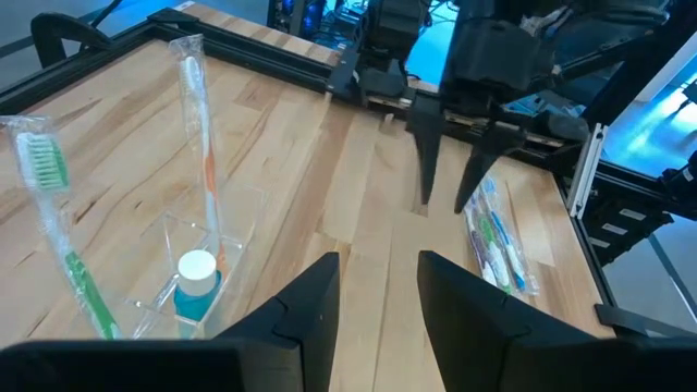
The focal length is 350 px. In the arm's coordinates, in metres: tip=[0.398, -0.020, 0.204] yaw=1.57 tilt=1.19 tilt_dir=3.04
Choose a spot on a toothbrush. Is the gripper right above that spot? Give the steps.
Toothbrush: pixel (39, 156)
Going straight down, the gripper lands: below the picture
Gap right in the picture ≈ -0.153 m
Gap up in the picture ≈ 0.071 m
Picture right, in the arm's axes = (cos(yaw), sin(yaw)) = (cos(1.57), sin(1.57)) = (0.001, 1.000)
Picture up, in the arm's axes = (-sin(yaw), cos(yaw)) = (-1.000, 0.001)
Move = gap right × picture right + gap up × picture up = -0.153 × (0.001, 1.000) + 0.071 × (-1.000, 0.001) = (-0.071, -0.153) m
Goal = tip + move = (0.398, -0.020) + (-0.071, -0.153) = (0.327, -0.173) m
Distance to move = √((-0.071)² + (-0.153)²) = 0.169 m
Lined up (within 0.02 m)? 0.169 ≥ 0.02, so no
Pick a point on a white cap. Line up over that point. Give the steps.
White cap: pixel (197, 277)
Going straight down, the gripper lands: below the picture
Gap right in the picture ≈ -0.077 m
Gap up in the picture ≈ 0.059 m
Picture right, in the arm's axes = (cos(yaw), sin(yaw)) = (cos(1.57), sin(1.57)) = (0.001, 1.000)
Picture up, in the arm's axes = (-sin(yaw), cos(yaw)) = (-1.000, 0.001)
Move = gap right × picture right + gap up × picture up = -0.077 × (0.001, 1.000) + 0.059 × (-1.000, 0.001) = (-0.059, -0.077) m
Goal = tip + move = (0.398, -0.020) + (-0.059, -0.077) = (0.339, -0.097) m
Distance to move = √((-0.059)² + (-0.077)²) = 0.097 m
Lined up before moving (within 0.02 m)? 0.097 ≥ 0.02, so no
